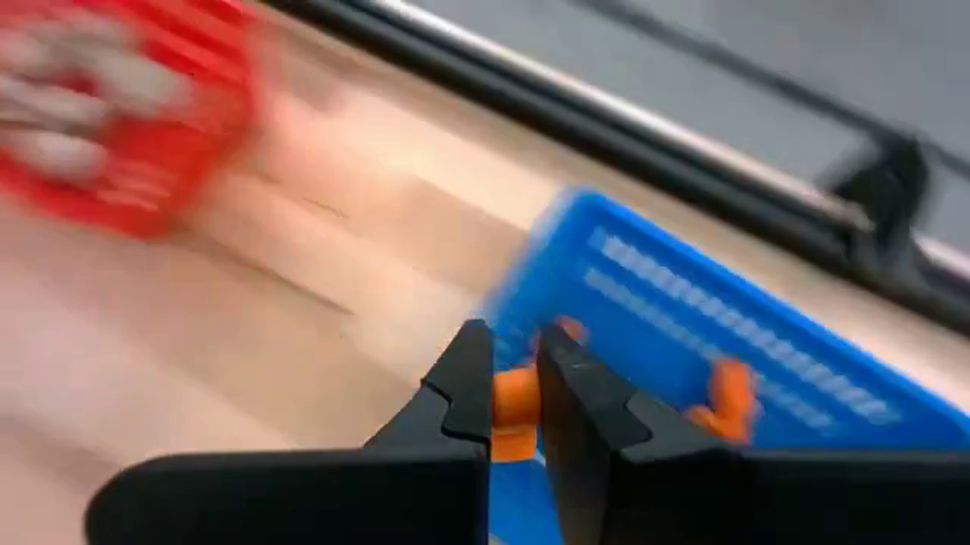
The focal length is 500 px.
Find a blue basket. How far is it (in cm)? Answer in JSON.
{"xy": [672, 312], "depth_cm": 20.4}
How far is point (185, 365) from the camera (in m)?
0.212
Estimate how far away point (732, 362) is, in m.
0.199
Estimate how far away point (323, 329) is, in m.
0.220
